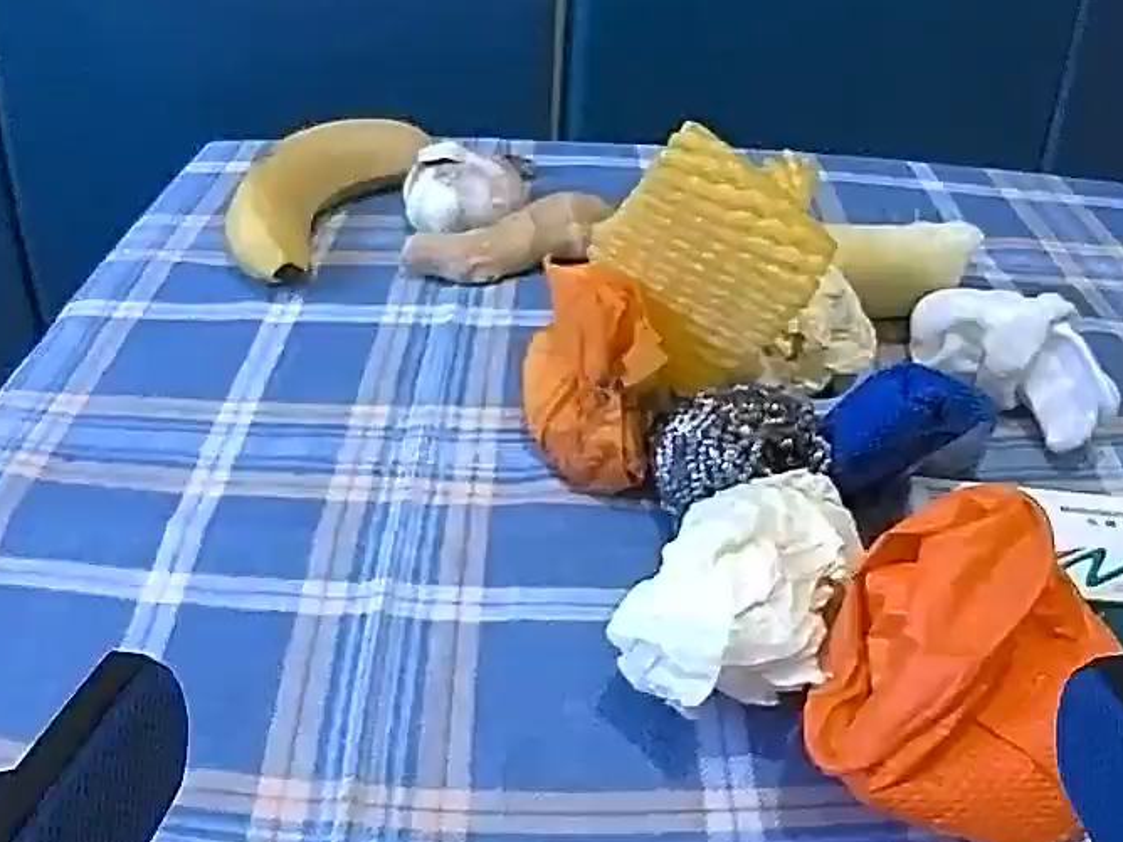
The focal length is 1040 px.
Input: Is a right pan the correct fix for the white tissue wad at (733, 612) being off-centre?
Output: Yes
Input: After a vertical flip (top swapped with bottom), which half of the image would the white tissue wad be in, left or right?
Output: Right
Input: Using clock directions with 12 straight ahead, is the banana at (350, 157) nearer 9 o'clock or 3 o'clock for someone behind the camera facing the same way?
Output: 9 o'clock
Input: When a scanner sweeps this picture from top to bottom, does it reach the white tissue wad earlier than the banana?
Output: No
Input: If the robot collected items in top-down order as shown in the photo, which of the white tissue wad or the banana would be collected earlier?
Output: The banana
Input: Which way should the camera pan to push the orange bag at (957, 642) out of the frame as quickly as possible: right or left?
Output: Left
